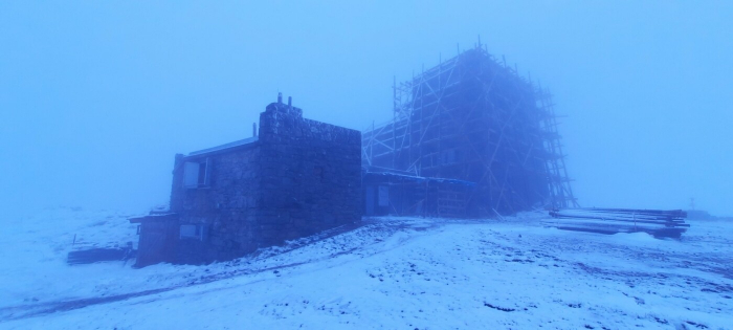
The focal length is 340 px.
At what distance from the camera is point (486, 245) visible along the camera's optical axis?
998 cm

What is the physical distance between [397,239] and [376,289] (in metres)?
5.03

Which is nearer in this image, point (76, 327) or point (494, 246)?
point (76, 327)

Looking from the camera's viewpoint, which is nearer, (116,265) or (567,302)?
(567,302)

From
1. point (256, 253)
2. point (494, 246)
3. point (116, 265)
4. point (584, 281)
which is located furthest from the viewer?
point (116, 265)

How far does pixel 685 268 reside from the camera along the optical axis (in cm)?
723

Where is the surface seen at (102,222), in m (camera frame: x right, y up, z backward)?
(-19.89, -4.33, -25.28)

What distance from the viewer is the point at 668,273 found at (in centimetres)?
686

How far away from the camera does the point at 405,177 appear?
21.7 meters

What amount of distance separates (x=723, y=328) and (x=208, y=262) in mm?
14459

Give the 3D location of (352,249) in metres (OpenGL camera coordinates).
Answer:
(-0.46, -2.75, -10.90)

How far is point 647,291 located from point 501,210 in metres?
21.5

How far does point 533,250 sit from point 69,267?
66.0 feet

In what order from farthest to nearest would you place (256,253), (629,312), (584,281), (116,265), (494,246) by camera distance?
(116,265) > (256,253) > (494,246) > (584,281) > (629,312)

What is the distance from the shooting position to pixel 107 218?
26891 mm

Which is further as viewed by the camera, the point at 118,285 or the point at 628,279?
the point at 118,285

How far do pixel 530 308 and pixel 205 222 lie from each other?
13.1 meters

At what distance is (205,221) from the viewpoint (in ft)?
47.2

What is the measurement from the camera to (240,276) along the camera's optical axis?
928cm

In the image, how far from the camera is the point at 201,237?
559 inches

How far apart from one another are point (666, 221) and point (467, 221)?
28.3 ft

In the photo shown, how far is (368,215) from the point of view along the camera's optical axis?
70.4 feet

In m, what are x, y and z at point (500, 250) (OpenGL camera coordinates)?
(3.70, -2.38, -9.30)
